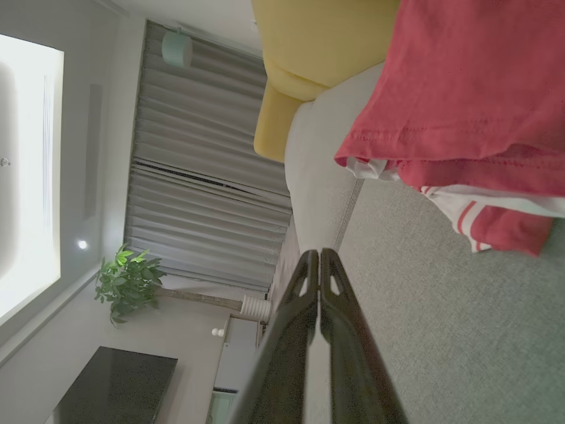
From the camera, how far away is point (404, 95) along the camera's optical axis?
15.3 centimetres

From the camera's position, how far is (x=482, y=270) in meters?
0.150

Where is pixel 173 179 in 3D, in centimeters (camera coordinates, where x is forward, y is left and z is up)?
(375.4, 131.4, 38.2)

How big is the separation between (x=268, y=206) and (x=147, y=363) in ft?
6.997

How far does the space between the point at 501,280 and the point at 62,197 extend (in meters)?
3.712

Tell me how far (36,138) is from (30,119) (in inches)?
5.93

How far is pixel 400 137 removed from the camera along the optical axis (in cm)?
14.5

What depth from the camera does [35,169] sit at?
2.598 m

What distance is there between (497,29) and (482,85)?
0.083ft

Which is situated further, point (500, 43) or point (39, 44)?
point (39, 44)

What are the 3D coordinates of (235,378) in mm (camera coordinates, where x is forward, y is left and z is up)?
(2381, 398, -1393)

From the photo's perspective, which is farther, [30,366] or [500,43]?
[30,366]

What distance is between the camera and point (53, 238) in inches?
115.37

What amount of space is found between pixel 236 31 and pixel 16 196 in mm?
2171

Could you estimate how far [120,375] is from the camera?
248.2 cm

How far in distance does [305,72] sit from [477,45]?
4.212 feet

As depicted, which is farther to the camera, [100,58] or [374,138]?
[100,58]

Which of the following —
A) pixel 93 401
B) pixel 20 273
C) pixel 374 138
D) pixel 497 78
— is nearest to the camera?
pixel 497 78

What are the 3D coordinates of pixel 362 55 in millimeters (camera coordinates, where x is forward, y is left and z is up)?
(694, -190, 370)

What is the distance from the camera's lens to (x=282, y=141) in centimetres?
278.8

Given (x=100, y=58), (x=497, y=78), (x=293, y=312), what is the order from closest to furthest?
(x=293, y=312) < (x=497, y=78) < (x=100, y=58)

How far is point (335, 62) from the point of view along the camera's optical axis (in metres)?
0.899

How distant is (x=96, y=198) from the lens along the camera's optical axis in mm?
3621
